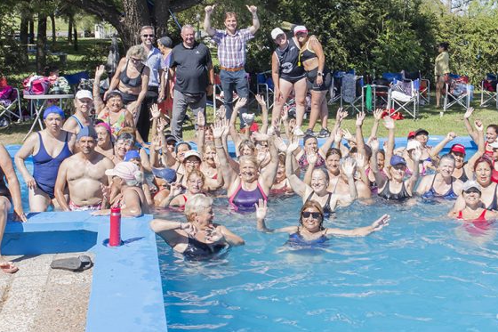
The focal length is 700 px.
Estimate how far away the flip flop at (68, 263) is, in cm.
540.6
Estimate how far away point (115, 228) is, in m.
5.432
